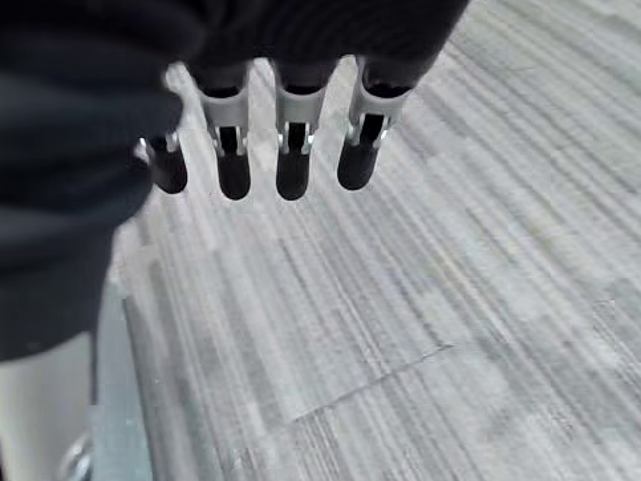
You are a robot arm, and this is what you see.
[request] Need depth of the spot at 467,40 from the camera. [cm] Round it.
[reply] 78
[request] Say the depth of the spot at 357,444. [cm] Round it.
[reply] 49
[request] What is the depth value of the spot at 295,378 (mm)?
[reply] 547
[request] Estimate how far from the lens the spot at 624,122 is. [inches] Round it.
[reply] 24
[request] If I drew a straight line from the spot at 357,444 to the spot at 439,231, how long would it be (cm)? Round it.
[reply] 30
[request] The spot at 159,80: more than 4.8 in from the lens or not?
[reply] No.
